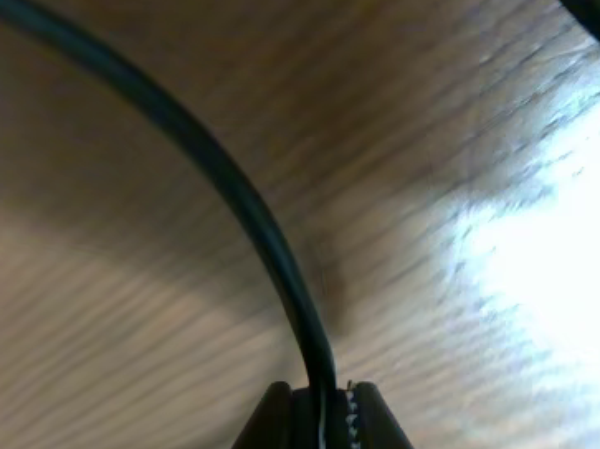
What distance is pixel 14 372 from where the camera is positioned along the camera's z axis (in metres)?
0.13

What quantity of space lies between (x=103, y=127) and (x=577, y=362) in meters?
0.09

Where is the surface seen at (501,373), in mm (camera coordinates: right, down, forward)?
(39, 29, 102)

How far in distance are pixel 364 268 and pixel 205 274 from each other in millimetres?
30

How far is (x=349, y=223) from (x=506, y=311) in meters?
0.03

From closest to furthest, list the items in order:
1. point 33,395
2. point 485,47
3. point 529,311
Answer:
point 485,47 → point 529,311 → point 33,395

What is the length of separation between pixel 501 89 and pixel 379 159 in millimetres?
20

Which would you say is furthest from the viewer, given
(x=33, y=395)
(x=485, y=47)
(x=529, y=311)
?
(x=33, y=395)

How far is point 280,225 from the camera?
0.09 m

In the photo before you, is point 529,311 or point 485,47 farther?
point 529,311

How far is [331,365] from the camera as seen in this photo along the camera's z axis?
0.334ft

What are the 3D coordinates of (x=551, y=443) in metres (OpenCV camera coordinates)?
(0.053, 0.046, 0.110)

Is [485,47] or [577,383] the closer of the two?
[485,47]

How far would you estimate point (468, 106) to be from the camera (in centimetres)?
7.6

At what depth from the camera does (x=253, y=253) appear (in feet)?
0.32

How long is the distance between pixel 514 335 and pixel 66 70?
89 millimetres

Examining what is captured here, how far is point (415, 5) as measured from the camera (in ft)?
0.23

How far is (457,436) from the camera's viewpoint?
11.4cm

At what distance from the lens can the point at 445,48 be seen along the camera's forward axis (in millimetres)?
73

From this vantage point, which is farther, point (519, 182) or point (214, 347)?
point (214, 347)

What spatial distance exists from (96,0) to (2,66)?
0.02m

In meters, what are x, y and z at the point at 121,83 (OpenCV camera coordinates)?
(-0.028, -0.022, 0.084)

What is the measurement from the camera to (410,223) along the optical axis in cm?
8.9
